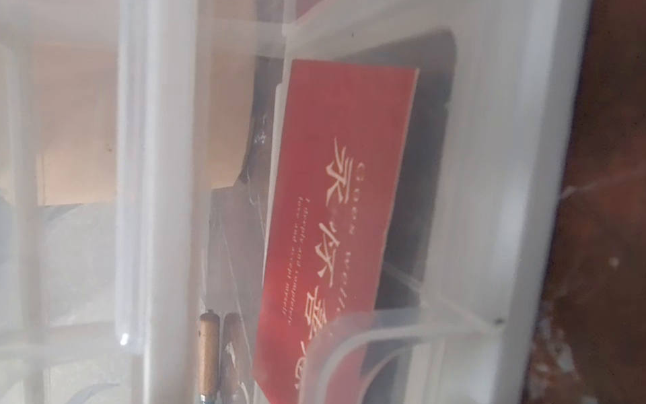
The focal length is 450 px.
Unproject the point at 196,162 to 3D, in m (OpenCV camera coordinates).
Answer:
(-0.021, -0.006, 0.072)

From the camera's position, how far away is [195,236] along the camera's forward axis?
0.07 meters

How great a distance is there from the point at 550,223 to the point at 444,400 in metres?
0.04

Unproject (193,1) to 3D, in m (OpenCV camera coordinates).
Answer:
(-0.020, -0.029, 0.069)

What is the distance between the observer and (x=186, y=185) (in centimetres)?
7.1

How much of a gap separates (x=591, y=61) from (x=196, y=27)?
67mm

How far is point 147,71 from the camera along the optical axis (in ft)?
0.23

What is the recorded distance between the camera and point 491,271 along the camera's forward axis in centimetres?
9.9

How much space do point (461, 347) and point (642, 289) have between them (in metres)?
0.04

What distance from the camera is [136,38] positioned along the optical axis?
6.9cm

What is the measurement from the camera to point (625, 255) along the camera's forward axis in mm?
81

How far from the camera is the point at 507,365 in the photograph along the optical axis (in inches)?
3.83

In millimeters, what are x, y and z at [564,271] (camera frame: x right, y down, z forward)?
(41, 12, 91)

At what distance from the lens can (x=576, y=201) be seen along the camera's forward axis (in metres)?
0.09

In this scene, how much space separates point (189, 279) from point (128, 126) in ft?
0.09

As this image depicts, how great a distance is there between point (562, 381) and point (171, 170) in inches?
3.02

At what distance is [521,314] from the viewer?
0.10 meters
